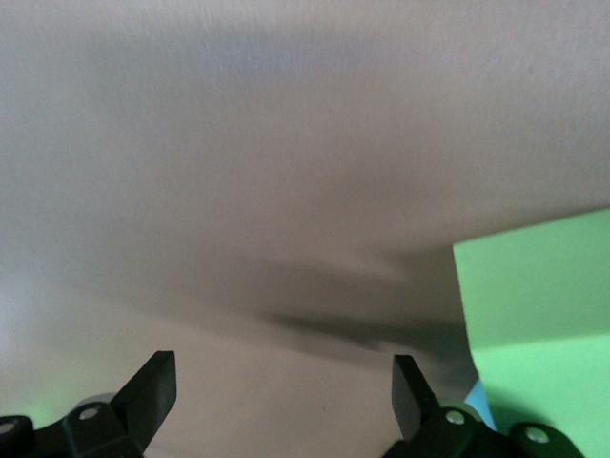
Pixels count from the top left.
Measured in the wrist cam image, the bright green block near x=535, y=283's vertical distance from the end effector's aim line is 0.052 meters up.
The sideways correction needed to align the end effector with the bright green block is 0.078 meters right.
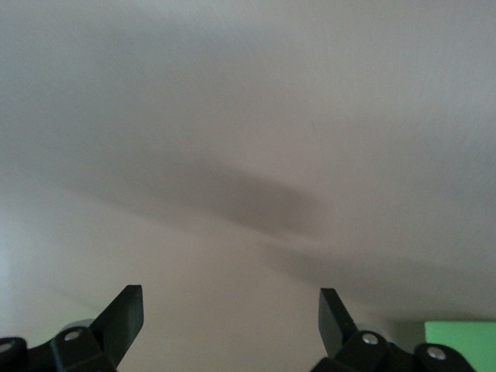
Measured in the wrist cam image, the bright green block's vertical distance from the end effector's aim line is 0.047 meters down.
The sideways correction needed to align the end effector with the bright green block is 0.166 meters right.
